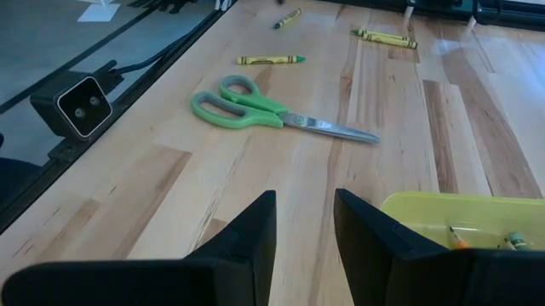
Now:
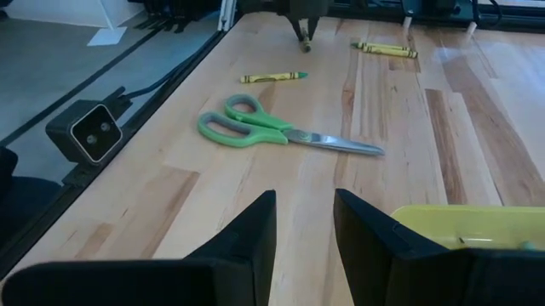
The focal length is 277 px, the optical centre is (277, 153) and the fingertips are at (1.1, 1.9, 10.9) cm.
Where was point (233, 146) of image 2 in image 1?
[227, 127]
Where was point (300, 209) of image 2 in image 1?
[293, 193]
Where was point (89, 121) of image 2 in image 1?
[78, 93]
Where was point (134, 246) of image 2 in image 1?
[122, 223]
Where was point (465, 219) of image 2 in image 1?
[456, 208]
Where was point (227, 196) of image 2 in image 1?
[219, 178]
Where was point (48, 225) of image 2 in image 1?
[31, 199]
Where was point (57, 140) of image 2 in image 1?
[43, 112]
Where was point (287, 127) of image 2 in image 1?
[282, 111]
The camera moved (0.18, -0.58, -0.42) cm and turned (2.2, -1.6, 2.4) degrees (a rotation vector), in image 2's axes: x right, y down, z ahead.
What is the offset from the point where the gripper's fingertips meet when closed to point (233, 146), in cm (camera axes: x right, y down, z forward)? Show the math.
Same point in image 1: (227, 127)
Lens distortion: small
With the camera's turn undone = (227, 127) rotated by (-2.2, 1.6, -2.4) degrees = (234, 140)
Disparity in y = 140 - 146 = -6 px, too small to triangulate
Depth ≈ 28.2 cm
Right of the camera = (x - centre x) * depth / focal length = (233 - 277) * 28.2 / 277 = -4.5 cm
Down from the camera = (y - centre y) * depth / focal length = (146 - 153) * 28.2 / 277 = -0.7 cm
Offset = (right, down, depth) - fingertips = (-4.5, -0.7, 28.2) - (1.1, 1.9, 10.9) = (-5.6, -2.6, 17.3) cm
Would closing now pinch that exact spot? no
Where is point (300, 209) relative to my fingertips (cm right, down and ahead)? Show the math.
Same point in image 1: (293, 193)
Lens distortion: small
With the camera's turn undone = (293, 193) rotated by (-2.2, 1.6, -2.4) degrees = (303, 203)
Disparity in y = 203 - 209 = -6 px, too small to triangulate
Depth ≈ 22.9 cm
Right of the camera = (x - centre x) * depth / focal length = (300 - 277) * 22.9 / 277 = 1.9 cm
Down from the camera = (y - centre y) * depth / focal length = (209 - 153) * 22.9 / 277 = 4.6 cm
Offset = (right, down, depth) - fingertips = (1.9, 4.6, 22.9) - (1.1, 1.9, 10.9) = (0.8, 2.7, 12.0) cm
Would closing now pinch that exact spot? no
